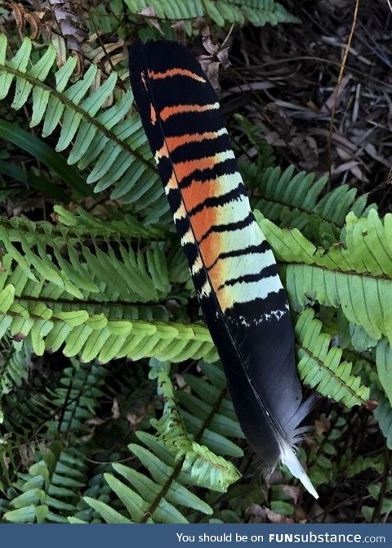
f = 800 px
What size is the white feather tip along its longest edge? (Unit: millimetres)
36 mm
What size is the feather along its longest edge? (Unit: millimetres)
255 mm
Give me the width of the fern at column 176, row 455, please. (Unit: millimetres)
59 mm
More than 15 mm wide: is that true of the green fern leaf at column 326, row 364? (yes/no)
yes
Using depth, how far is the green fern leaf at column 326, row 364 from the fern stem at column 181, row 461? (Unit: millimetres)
112 mm
